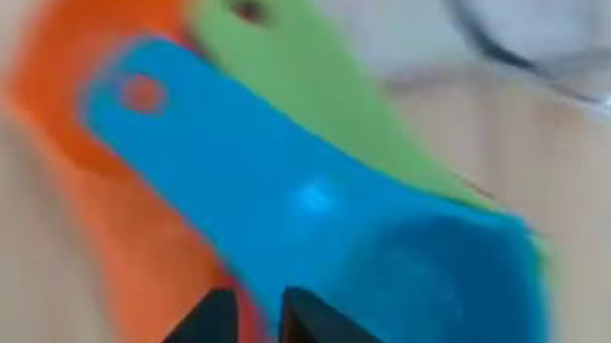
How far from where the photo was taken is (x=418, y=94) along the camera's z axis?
0.229 m

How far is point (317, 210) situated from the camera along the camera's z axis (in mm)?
140

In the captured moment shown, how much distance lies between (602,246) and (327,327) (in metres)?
0.199

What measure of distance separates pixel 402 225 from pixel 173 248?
71 millimetres

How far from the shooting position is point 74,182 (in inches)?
6.87

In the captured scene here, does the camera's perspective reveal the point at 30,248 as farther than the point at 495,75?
No

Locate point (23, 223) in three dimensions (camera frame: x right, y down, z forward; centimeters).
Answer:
(-8.7, 1.6, 17.6)

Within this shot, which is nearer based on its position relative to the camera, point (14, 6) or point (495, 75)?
point (14, 6)

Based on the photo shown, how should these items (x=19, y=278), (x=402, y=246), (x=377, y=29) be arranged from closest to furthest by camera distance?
1. (x=402, y=246)
2. (x=19, y=278)
3. (x=377, y=29)

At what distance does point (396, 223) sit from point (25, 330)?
0.117 m

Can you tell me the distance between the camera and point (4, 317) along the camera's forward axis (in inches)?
6.77

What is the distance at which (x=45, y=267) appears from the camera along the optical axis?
178mm

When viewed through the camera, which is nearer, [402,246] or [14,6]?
[402,246]

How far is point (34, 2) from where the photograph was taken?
0.182 metres

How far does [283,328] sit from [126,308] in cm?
10.0

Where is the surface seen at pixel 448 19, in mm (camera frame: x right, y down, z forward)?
(50, -54, 235)

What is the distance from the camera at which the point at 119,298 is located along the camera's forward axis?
183mm

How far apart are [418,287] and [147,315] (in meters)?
0.083

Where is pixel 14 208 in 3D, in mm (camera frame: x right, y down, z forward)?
(-90, 11, 175)

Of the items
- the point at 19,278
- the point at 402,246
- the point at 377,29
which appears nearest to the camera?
the point at 402,246

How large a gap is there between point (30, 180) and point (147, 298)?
0.169ft

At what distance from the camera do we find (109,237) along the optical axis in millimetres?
179

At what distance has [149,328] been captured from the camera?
0.598 ft
